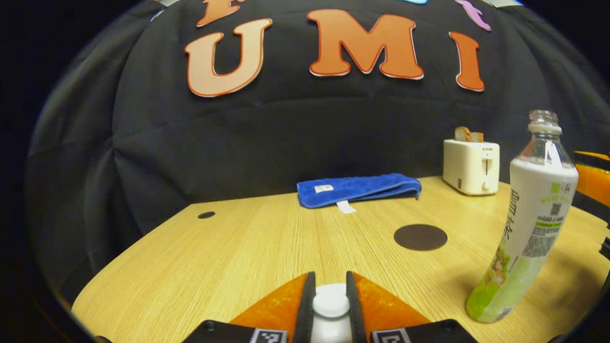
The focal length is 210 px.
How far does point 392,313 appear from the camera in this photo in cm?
7.6

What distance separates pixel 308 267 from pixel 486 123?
82.0 cm

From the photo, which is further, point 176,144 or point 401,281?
point 176,144

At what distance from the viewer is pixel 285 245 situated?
13.99 inches

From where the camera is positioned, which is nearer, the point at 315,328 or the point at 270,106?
the point at 315,328

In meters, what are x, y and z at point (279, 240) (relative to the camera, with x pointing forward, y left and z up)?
(0.378, 0.053, -0.152)

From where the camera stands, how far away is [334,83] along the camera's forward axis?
55.6 centimetres

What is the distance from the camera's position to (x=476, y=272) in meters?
0.166

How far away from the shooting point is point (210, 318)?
0.163 metres

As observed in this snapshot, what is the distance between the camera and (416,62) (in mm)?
490

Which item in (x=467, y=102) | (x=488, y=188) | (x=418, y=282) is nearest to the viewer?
(x=418, y=282)

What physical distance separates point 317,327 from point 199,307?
205mm

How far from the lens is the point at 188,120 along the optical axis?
56.9 cm

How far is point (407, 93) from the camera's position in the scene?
1.753ft

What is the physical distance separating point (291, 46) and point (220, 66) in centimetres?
23.1

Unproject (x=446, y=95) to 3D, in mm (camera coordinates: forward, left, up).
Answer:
(508, -450, 302)

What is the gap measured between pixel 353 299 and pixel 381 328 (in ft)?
0.108

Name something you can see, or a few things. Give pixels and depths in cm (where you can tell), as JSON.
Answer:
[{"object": "blue towel", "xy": [359, 189], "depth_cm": 55.8}, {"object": "uncapped water bottle", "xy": [525, 226]}, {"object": "white teacup lid", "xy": [331, 322], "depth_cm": 8.4}, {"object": "white toaster", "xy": [471, 165], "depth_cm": 40.3}, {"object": "dark round coaster", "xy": [420, 237], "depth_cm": 29.7}]
